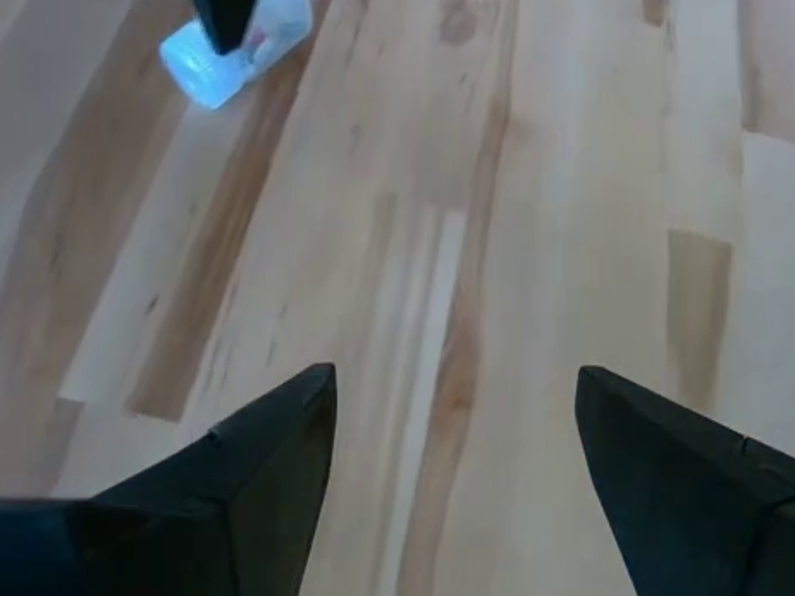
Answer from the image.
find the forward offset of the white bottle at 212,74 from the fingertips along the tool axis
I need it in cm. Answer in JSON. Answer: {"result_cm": 15.1}
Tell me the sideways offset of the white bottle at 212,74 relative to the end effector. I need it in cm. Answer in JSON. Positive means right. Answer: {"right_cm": -9.5}
